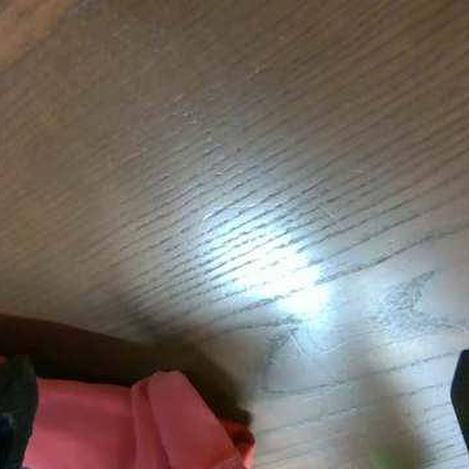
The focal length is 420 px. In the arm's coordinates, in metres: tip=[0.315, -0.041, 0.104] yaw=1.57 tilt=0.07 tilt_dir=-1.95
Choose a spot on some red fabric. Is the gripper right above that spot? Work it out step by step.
Red fabric: pixel (145, 427)
Where the gripper would land: (258, 209)
Offset right in the image ≈ -0.055 m
Offset up in the image ≈ -0.110 m
Image right, in the arm's axes = (cos(yaw), sin(yaw)) = (cos(1.57), sin(1.57)) = (0.001, 1.000)
Image up, in the arm's axes = (-sin(yaw), cos(yaw)) = (-1.000, 0.001)
Move = offset right · image right + offset up · image up = -0.055 · (0.001, 1.000) + (-0.110) · (-1.000, 0.001) = (0.110, -0.055) m
Goal = tip + move = (0.315, -0.041) + (0.110, -0.055) = (0.425, -0.096) m
Distance to move = √(0.110² + (-0.055)²) = 0.123 m
Lined up (within 0.02 m)? 0.123 ≥ 0.02, so no
